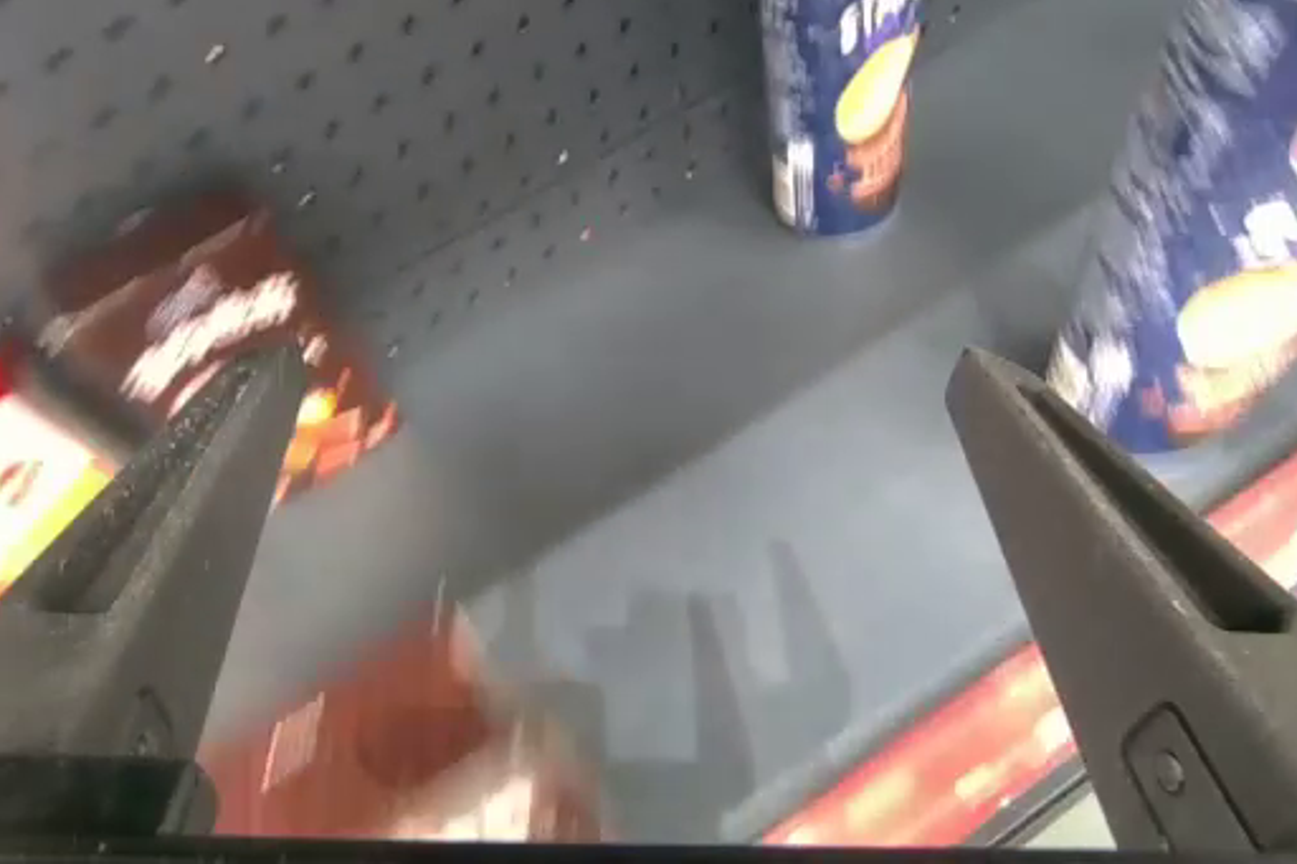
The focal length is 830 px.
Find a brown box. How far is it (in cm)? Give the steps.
Pixel: (186, 295)
Edges: (129, 414), (316, 292)
Size in the image = √((316 - 129)² + (414 - 292)²) = 223 px
True size ≈ 9.1 cm
Distance from the camera = focal length × true size / size in the image = 830 × 9.1 / 223 = 33.9 cm
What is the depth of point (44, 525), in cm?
35.6
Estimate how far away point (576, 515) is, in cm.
38.0
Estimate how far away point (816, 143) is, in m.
0.39
